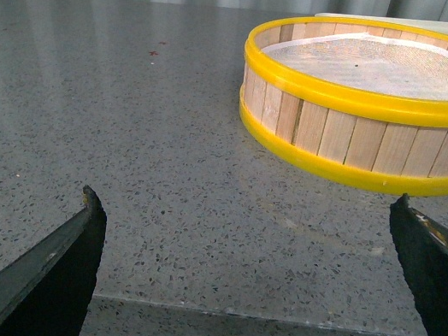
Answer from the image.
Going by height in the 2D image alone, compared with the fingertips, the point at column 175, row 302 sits lower.
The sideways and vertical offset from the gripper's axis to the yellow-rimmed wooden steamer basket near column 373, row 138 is 90mm right and 34mm down.
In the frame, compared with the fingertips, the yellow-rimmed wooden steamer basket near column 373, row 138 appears higher.
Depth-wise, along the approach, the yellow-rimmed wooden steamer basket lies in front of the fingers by 106mm.
